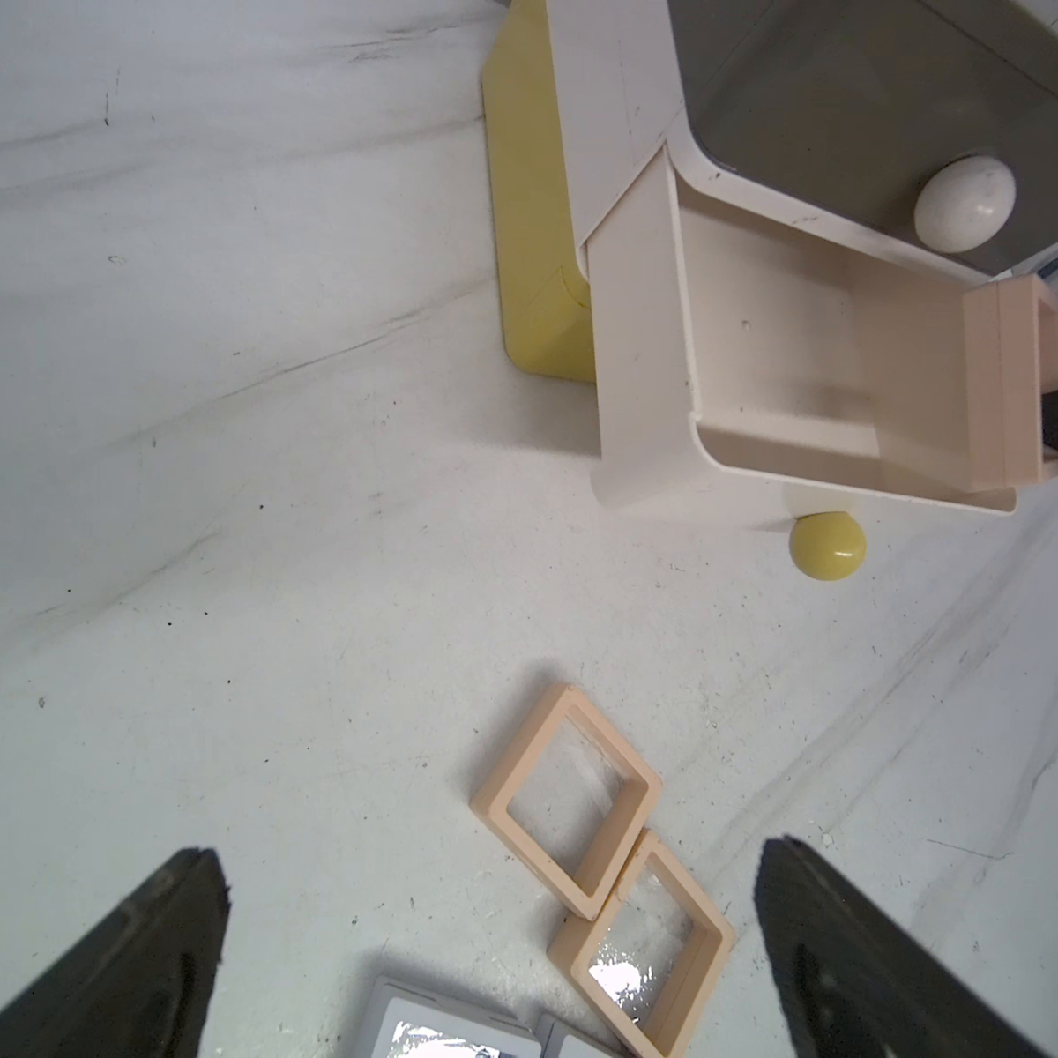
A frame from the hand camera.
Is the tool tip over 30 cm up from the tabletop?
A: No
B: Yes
A
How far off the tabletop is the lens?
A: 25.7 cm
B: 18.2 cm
A
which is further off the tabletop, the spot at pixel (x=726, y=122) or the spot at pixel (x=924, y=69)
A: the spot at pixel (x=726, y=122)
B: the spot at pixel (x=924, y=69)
B
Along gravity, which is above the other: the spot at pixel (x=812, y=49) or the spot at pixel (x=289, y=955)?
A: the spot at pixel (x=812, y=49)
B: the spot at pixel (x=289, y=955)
A
